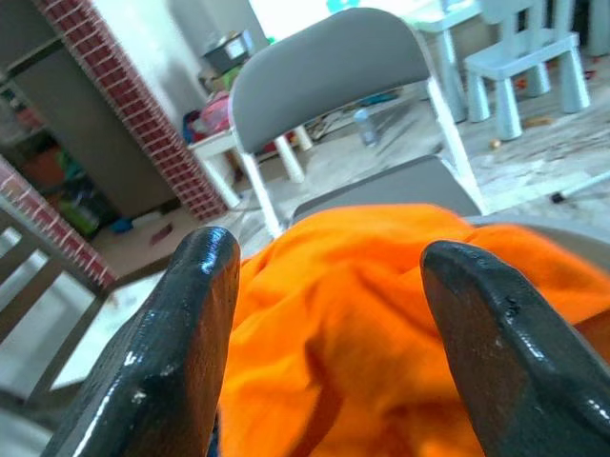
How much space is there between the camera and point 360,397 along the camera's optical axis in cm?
13.2

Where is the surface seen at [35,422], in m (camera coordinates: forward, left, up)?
(0.787, 0.555, -0.396)

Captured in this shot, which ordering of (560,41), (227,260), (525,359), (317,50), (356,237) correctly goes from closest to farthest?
(525,359)
(227,260)
(356,237)
(317,50)
(560,41)

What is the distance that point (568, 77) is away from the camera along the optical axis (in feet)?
4.476

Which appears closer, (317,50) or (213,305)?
(213,305)

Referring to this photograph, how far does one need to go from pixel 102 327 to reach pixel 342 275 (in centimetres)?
90.3

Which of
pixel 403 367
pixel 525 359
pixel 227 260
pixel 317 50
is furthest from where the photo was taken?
pixel 317 50

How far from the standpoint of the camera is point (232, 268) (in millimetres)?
93

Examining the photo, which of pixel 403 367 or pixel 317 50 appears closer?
pixel 403 367

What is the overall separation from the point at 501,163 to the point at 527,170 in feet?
0.334

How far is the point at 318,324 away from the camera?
134 mm

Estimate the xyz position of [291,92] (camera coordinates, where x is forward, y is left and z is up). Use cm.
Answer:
(83.1, 3.6, 29.2)

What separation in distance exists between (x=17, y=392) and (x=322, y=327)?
1.042 meters

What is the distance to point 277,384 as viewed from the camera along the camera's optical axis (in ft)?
0.447

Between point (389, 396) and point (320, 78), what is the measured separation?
0.786m

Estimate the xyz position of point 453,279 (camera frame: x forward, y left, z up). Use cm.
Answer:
(8.7, -3.3, -1.2)

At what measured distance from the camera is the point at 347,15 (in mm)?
780

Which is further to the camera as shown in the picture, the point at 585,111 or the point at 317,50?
the point at 585,111

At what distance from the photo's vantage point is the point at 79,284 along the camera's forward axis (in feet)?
3.229

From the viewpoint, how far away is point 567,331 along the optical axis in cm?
6.2

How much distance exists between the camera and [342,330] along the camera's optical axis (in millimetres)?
130

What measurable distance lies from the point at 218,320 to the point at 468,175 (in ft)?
2.599
